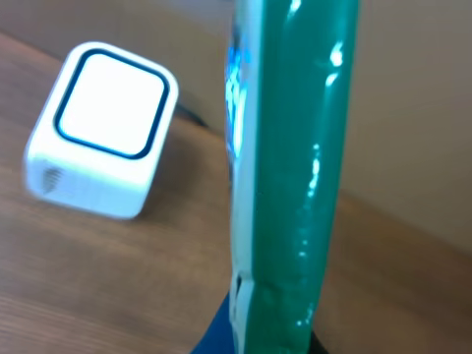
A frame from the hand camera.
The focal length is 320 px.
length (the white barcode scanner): 5.6 inches.
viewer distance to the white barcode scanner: 9.7 inches.
